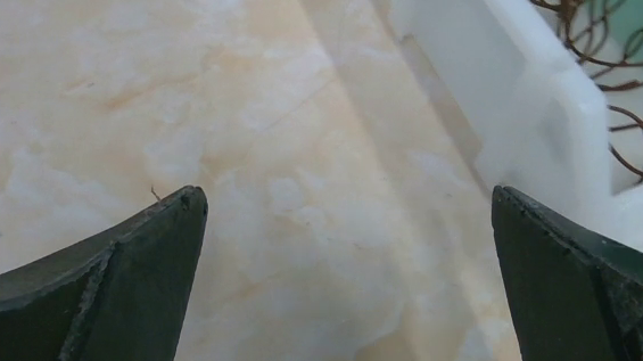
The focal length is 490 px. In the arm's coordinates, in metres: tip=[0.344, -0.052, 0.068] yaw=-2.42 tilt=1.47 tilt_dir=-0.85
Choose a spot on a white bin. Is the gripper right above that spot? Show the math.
White bin: pixel (530, 101)
Spot straight below the gripper: (348, 261)
Offset right in the image ≈ 0.058 m
Offset up in the image ≈ 0.029 m
Image right, in the arm's axes = (cos(yaw), sin(yaw)) = (cos(-2.42), sin(-2.42)) = (-0.751, -0.661)
Image up, in the arm's axes = (-sin(yaw), cos(yaw)) = (0.661, -0.751)
Move = offset right × image right + offset up × image up = 0.058 × (-0.751, -0.661) + 0.029 × (0.661, -0.751) = (-0.024, -0.060) m
Goal = tip + move = (0.344, -0.052) + (-0.024, -0.060) = (0.320, -0.112) m
Distance to move = √((-0.024)² + (-0.060)²) = 0.065 m
Lined up (within 0.02 m)? 0.065 ≥ 0.02, so no
